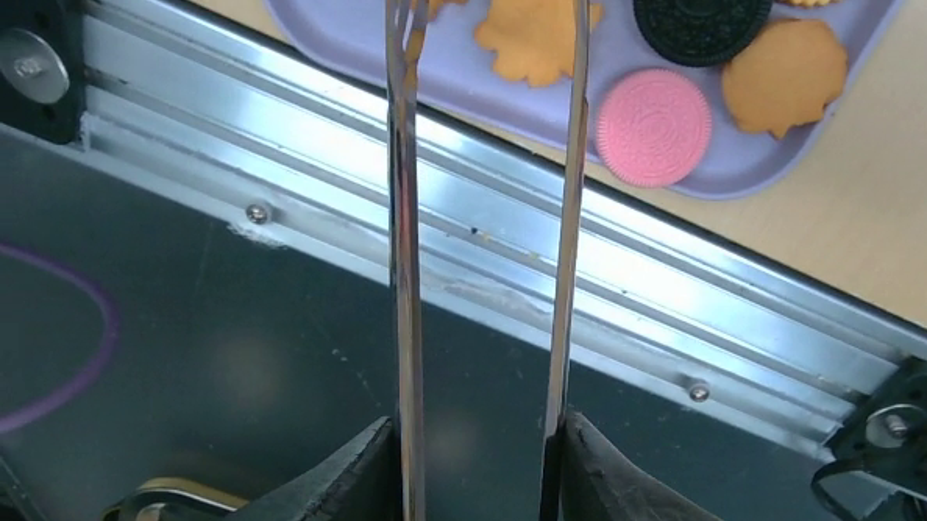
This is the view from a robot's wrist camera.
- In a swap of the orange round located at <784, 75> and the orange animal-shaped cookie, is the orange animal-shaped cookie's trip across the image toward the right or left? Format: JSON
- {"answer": "right"}
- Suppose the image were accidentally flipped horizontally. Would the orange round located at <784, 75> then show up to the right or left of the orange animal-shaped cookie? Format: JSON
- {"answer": "left"}
